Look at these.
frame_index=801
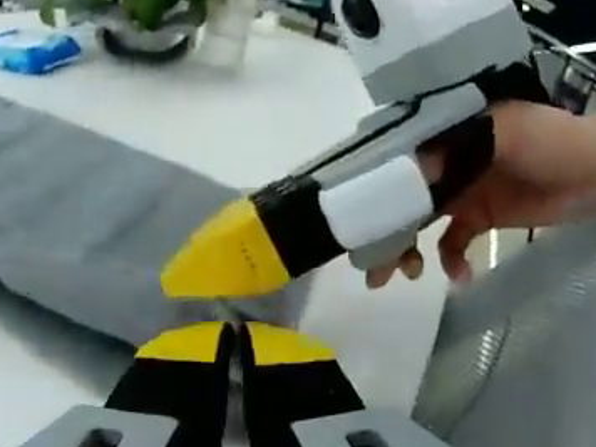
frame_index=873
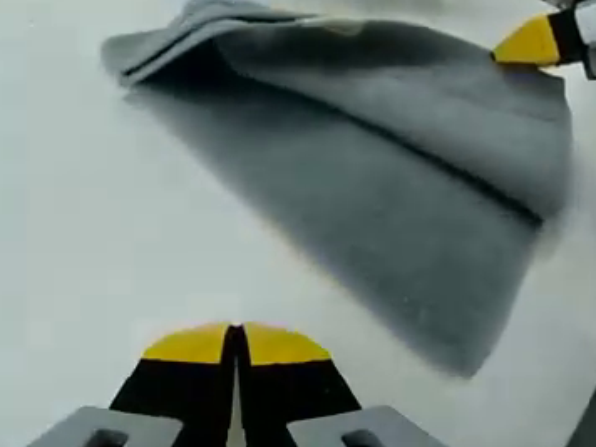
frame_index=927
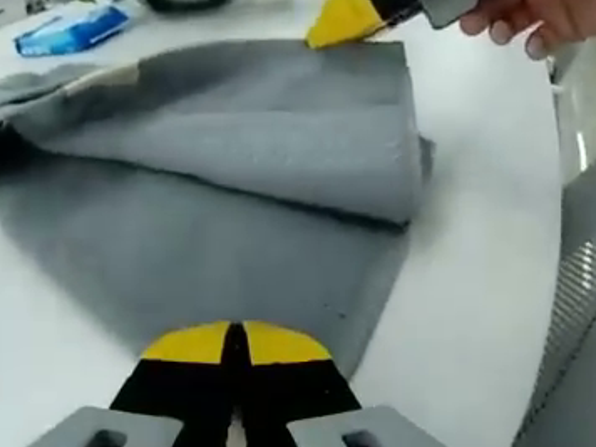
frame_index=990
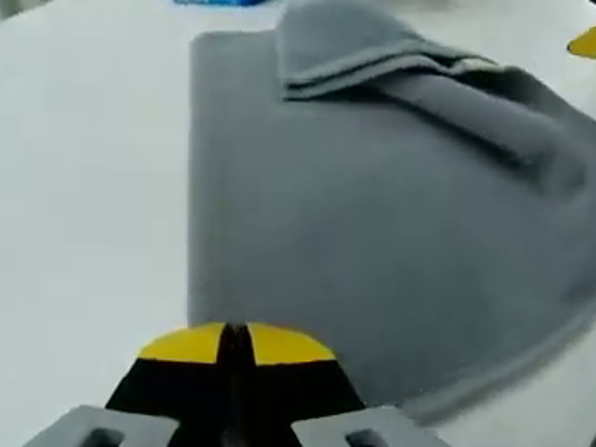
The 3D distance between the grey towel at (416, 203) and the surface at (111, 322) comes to 0.15 m.
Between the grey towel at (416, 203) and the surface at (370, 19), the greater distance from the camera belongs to the surface at (370, 19).
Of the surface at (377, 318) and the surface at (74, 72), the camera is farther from the surface at (74, 72).
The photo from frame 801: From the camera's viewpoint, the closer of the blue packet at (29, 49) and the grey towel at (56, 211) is the grey towel.
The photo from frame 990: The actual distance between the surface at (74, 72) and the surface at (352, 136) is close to 0.30 m.
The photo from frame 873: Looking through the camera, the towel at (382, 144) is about 0.21 m away.
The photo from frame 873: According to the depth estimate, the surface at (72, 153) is 0.18 m from the camera.
